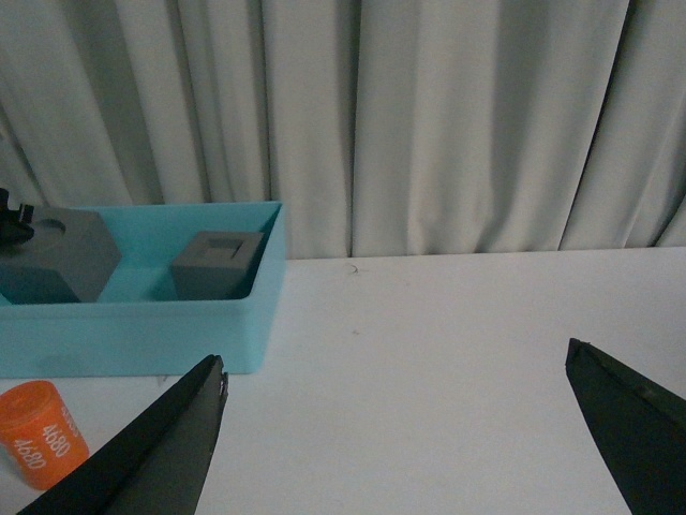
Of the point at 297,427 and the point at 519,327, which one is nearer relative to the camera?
the point at 297,427

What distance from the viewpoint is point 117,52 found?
1.651ft

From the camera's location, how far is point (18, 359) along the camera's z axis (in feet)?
1.45

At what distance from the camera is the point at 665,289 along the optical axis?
1.888ft

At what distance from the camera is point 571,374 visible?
0.10m

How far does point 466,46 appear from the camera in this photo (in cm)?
50.0

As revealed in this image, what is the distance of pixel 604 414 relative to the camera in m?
0.09

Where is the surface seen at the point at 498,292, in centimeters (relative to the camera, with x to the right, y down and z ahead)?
(21.0, 4.0, 57.7)

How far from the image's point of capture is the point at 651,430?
7.6 centimetres

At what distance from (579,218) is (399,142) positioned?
30.5 centimetres

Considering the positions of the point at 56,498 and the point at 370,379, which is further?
the point at 370,379

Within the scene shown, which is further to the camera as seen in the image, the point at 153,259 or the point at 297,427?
the point at 153,259

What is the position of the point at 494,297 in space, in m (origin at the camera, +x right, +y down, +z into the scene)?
(0.201, 0.047, 0.568)

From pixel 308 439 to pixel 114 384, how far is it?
0.22 m

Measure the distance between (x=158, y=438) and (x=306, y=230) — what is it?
1.836ft

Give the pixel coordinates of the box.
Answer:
[138,333]

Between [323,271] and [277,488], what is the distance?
1.083ft

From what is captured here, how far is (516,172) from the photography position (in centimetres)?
58.8
